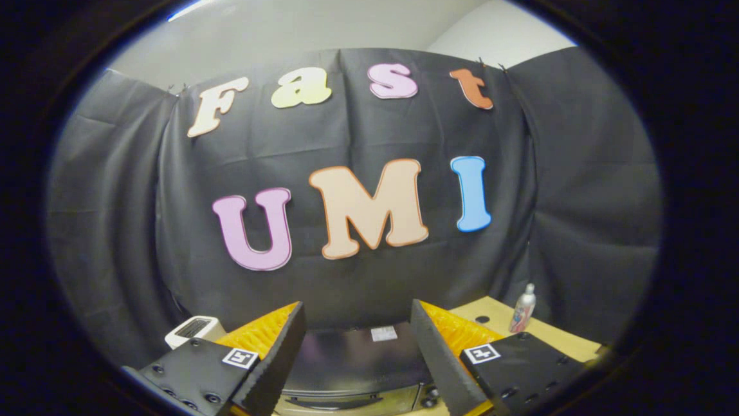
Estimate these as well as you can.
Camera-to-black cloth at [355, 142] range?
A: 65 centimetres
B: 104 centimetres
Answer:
A
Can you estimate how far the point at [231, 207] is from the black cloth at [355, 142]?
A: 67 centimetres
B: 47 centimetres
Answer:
B
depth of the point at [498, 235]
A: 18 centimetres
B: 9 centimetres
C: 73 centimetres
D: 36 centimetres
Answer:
C
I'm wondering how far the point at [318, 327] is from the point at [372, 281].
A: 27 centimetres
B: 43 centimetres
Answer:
A
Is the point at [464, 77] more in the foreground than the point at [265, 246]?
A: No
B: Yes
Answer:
A
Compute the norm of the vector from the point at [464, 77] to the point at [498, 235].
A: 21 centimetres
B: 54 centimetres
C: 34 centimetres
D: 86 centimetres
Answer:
D
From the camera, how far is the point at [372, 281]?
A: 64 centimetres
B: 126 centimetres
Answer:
A
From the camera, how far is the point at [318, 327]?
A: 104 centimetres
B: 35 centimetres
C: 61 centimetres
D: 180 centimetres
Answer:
C
